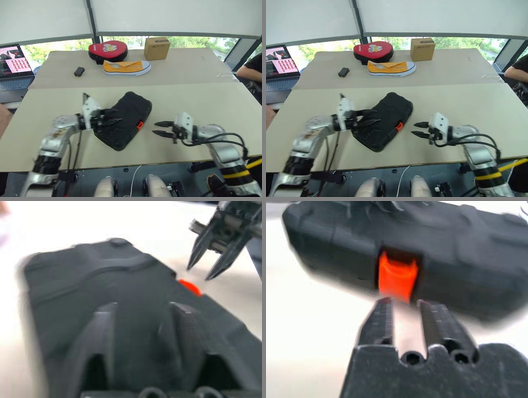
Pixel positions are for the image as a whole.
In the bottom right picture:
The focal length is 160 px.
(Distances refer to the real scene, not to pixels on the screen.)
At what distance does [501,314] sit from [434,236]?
0.282ft

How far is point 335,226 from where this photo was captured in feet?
0.412

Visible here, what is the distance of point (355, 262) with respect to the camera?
129 millimetres

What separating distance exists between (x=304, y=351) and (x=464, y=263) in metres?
0.139

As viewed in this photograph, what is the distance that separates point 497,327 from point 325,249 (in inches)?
6.78

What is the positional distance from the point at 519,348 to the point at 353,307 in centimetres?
15.8

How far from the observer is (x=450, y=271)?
0.384 feet

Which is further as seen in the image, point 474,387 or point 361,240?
point 361,240

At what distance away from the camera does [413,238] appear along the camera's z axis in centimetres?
12.5

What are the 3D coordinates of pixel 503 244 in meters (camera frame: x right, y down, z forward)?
(0.093, -0.045, 0.137)

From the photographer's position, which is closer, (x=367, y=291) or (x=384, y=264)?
(x=384, y=264)

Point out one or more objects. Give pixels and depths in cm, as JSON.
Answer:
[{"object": "latch", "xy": [397, 279], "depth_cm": 12.2}]

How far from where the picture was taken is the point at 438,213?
0.157m

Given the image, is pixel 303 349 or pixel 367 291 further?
pixel 367 291

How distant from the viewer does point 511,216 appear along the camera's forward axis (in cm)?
17.3

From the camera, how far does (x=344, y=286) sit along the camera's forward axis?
0.554 feet

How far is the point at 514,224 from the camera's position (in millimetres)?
163

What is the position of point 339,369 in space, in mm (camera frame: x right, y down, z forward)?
(-43, 55, 122)
